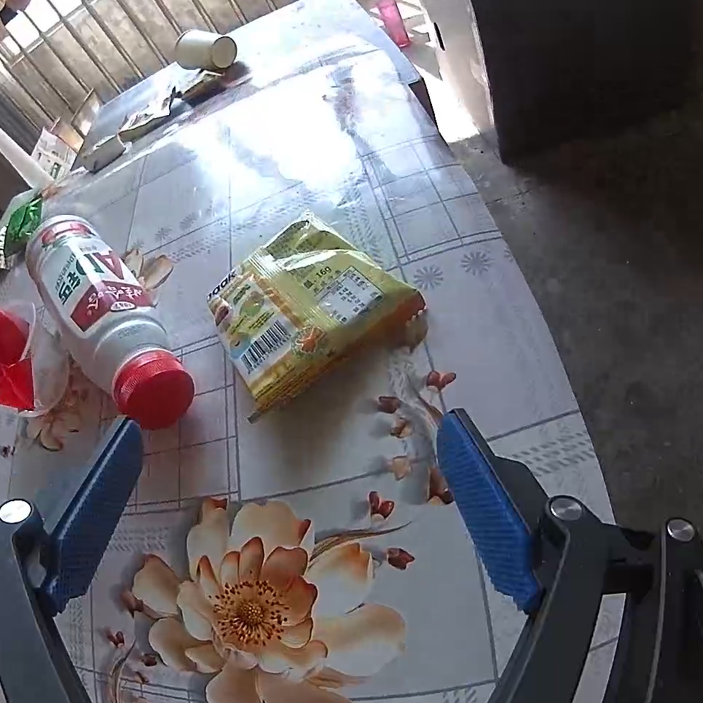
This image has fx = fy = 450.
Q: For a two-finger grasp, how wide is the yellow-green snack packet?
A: About 8.6 centimetres
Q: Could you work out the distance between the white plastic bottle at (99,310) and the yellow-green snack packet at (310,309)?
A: About 11.4 centimetres
